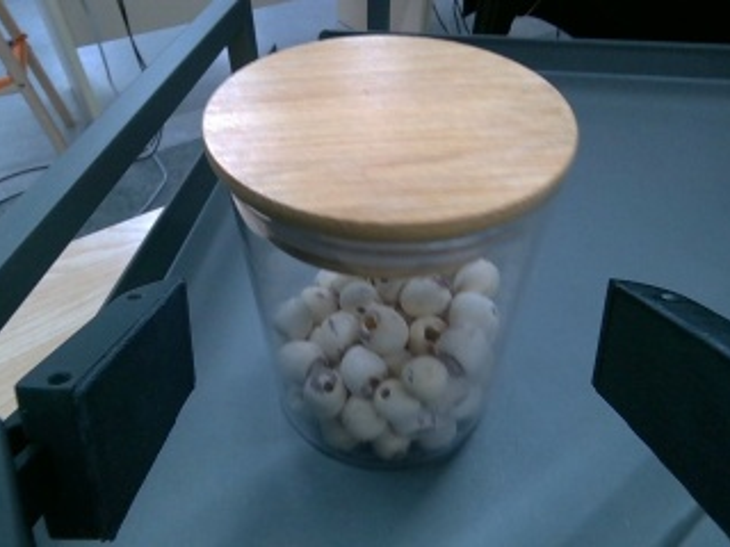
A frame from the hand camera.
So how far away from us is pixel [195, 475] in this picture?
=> 13.0cm
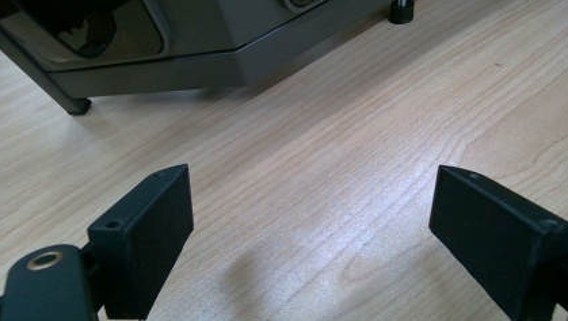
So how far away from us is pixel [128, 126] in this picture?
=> 24.2cm
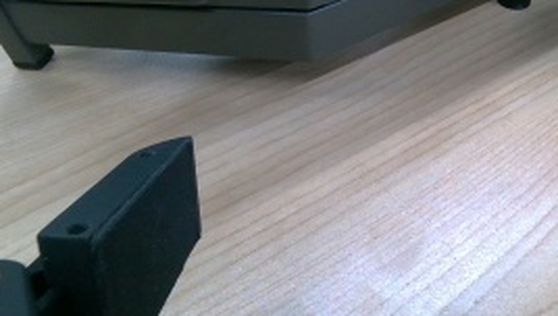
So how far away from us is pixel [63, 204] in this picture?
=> 20.8cm
